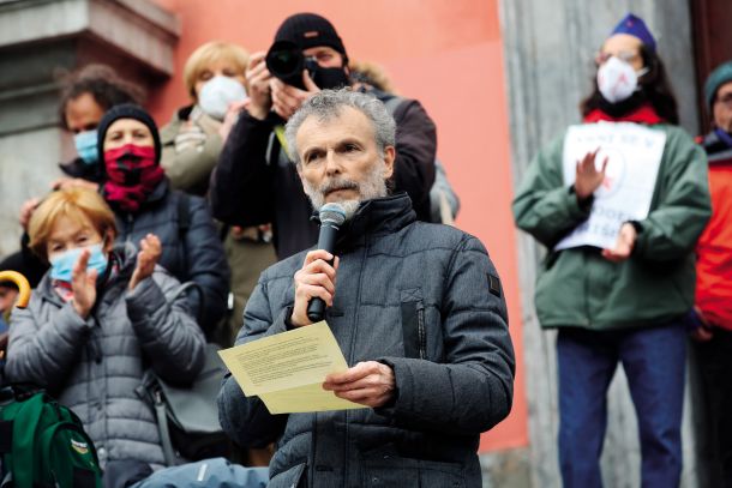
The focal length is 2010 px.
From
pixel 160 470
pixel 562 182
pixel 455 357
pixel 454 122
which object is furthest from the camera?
pixel 454 122

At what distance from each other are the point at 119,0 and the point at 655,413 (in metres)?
3.93

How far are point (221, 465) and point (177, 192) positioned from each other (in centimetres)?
161

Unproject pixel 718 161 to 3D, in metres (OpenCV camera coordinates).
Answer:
(1.40, -0.33, 8.01)

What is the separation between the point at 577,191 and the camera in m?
7.56

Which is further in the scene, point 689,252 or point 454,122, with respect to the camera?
point 454,122

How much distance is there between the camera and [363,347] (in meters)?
5.05

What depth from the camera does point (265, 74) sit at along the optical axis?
6.42 metres

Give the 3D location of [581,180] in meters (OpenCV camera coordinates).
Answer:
(0.81, -0.24, 7.55)

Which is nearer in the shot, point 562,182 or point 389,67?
point 562,182

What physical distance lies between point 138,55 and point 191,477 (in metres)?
4.13

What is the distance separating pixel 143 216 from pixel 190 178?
0.50 metres

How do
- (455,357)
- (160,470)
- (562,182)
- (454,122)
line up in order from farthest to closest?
(454,122)
(562,182)
(160,470)
(455,357)

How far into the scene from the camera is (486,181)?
30.2 ft

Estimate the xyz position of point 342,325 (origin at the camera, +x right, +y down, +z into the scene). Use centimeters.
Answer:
(-6, 21, 511)

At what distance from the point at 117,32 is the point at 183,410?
361 centimetres

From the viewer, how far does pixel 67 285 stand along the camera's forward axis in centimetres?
711

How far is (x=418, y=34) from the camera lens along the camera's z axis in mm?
9602

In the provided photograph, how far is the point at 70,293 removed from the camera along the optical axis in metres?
7.11

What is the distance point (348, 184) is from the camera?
17.5 feet

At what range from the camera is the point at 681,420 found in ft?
24.4

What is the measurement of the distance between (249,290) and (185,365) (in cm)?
86

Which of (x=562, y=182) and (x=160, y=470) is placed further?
(x=562, y=182)
